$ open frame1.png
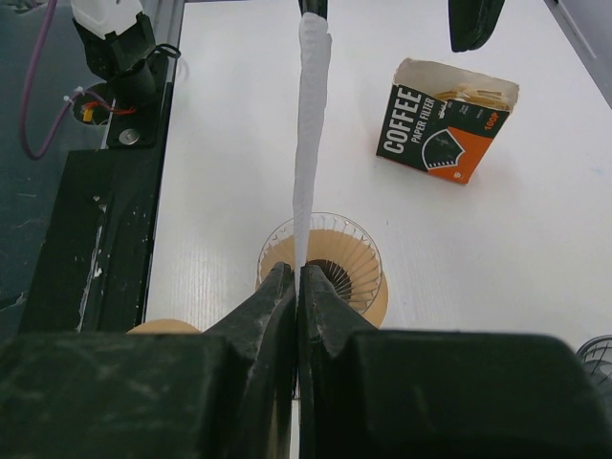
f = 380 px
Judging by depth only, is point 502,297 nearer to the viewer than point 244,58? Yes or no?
yes
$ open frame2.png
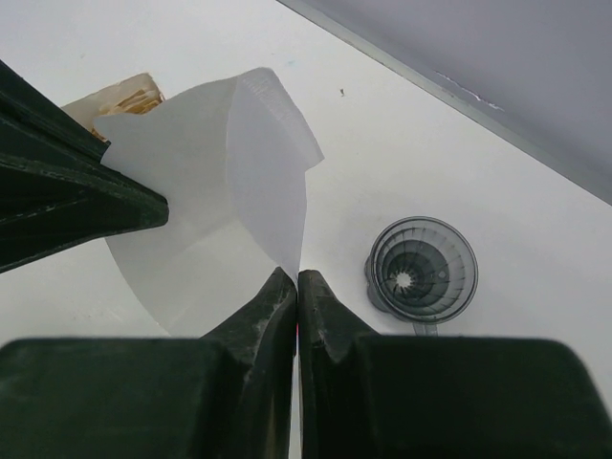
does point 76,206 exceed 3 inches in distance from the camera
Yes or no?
yes
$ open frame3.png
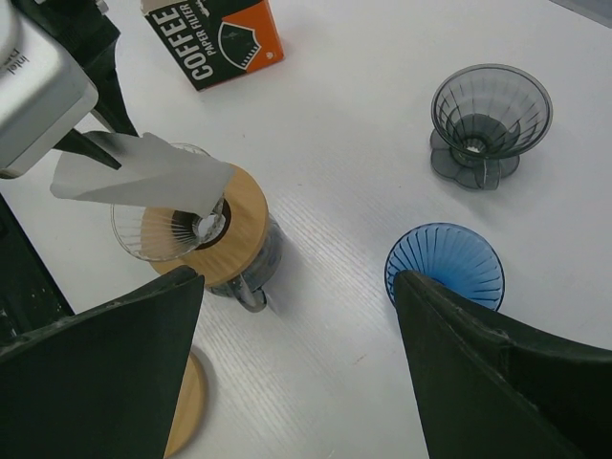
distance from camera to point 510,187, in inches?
15.8 inches
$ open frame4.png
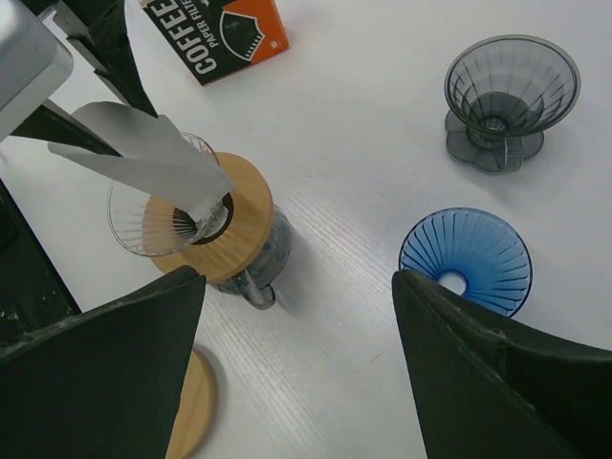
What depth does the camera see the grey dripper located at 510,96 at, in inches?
14.4 inches
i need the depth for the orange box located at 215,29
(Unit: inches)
17.6 inches
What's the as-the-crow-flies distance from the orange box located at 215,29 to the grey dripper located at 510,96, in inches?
13.3 inches
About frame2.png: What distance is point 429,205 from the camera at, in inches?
18.3 inches
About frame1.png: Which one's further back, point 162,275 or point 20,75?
point 20,75
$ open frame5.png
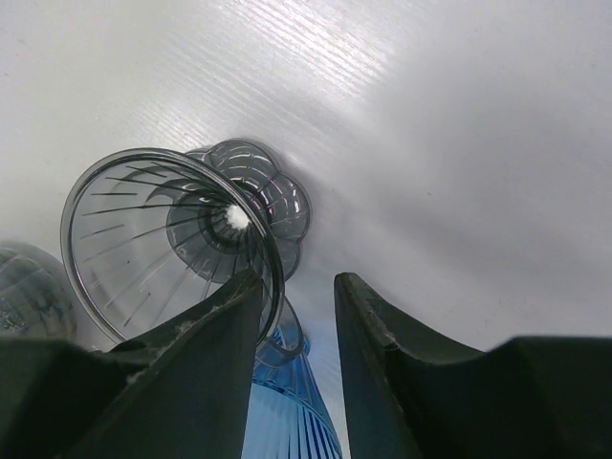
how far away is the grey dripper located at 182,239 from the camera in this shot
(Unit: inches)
8.3 inches
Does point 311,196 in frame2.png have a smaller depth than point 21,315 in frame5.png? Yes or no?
no
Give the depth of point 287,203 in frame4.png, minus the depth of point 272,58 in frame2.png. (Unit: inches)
-3.9 inches
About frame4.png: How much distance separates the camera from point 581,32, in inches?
16.0 inches
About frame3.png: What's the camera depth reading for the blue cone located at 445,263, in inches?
13.9 inches
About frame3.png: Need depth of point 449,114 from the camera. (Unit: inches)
15.2 inches
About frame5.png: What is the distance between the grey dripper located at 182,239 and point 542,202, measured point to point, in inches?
7.7 inches
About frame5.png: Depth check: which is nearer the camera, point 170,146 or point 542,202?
point 542,202
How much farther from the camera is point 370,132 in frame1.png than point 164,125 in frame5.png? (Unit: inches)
13.2 inches
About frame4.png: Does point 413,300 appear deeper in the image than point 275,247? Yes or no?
no
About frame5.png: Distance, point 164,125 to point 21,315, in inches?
6.4 inches
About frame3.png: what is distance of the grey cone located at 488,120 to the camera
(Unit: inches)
15.6 inches
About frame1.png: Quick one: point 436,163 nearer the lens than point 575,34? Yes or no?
yes
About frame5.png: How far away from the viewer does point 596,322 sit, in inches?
8.3 inches
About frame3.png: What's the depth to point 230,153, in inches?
19.1 inches
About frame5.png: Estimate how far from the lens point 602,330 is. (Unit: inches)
8.3 inches
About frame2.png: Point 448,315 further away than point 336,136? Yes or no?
no
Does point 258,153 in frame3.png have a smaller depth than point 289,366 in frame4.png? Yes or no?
no
